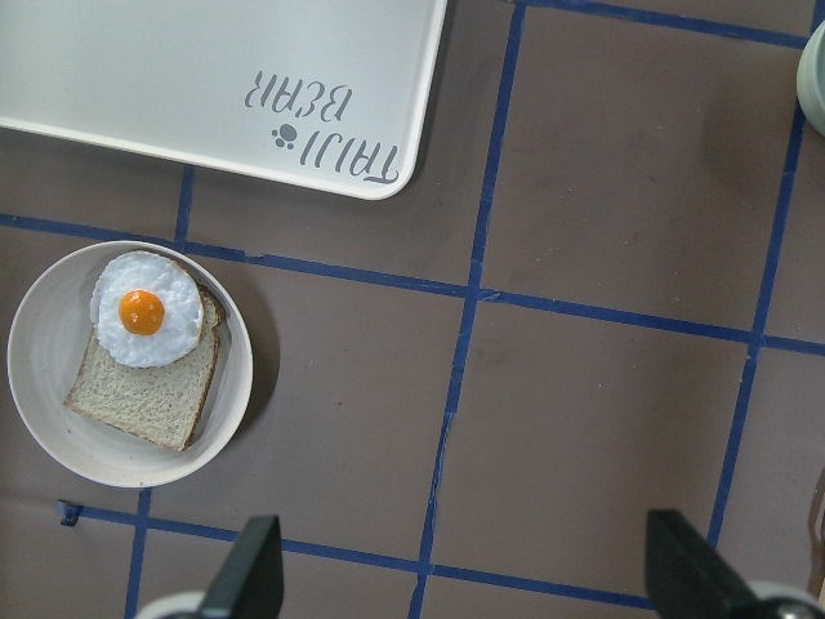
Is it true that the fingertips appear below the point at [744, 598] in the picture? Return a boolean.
False
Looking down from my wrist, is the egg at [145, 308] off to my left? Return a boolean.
True
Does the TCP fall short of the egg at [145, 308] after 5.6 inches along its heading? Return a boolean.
True
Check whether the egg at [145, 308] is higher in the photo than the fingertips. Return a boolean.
True
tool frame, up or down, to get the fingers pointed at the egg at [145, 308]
Up
